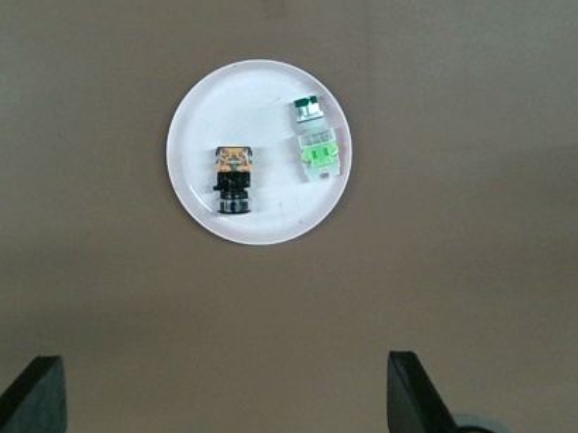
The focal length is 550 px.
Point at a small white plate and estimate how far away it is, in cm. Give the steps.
Location: (241, 105)
Opposite edges: (259, 59), (259, 244)
Size in the image = 244 - 59 = 185 px
Physical size ≈ 18.7 cm
Depth = focal length · physical size / size in the image = 550 · 18.7 / 185 = 55.6 cm
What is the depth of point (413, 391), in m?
0.126
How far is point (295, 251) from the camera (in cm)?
56.7
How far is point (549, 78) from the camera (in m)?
0.569
